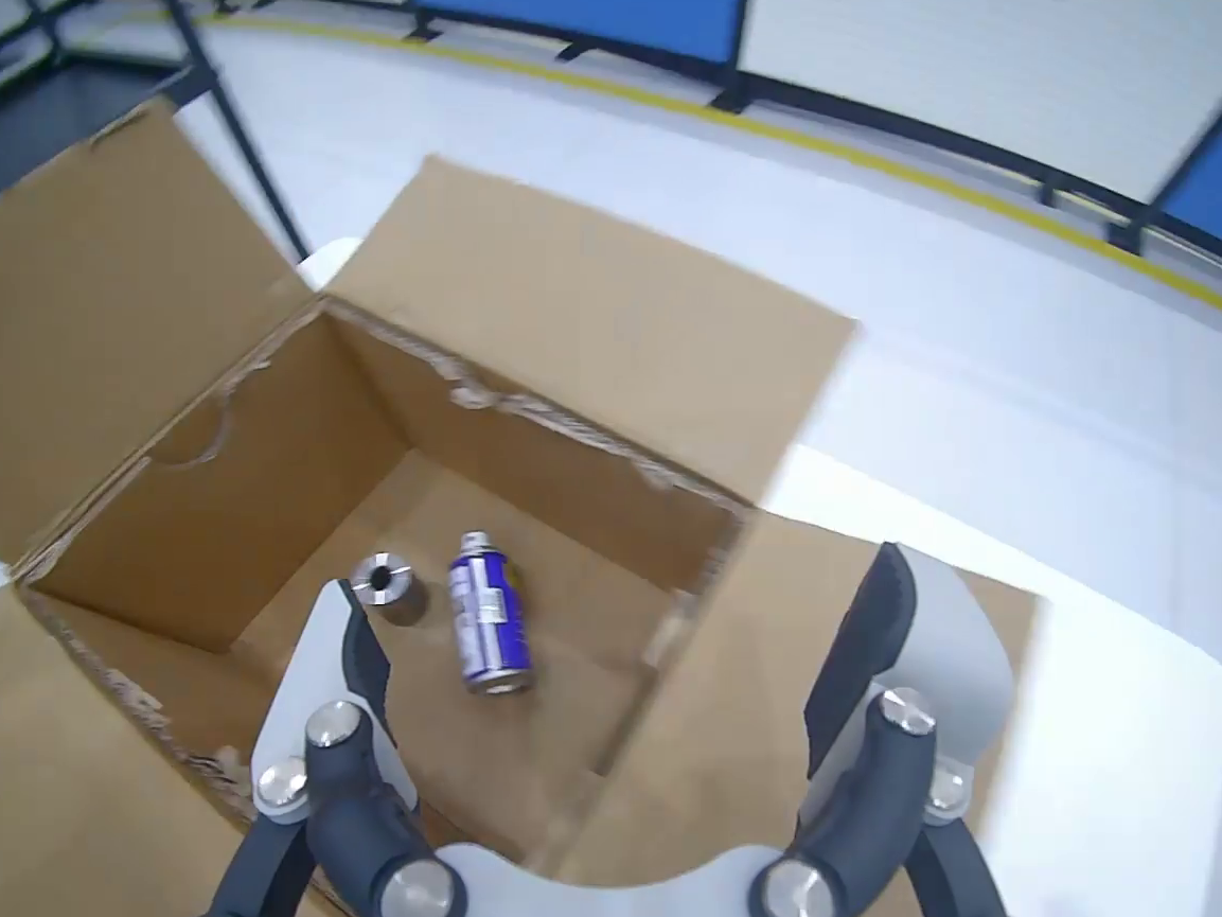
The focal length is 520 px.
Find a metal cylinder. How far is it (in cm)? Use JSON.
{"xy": [386, 584], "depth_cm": 36.2}
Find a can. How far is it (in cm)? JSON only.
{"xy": [490, 619], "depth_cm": 34.3}
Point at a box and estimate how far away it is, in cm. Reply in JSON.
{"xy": [197, 436], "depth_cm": 29.0}
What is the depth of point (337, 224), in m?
1.520
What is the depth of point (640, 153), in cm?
177.8
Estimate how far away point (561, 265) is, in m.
0.302
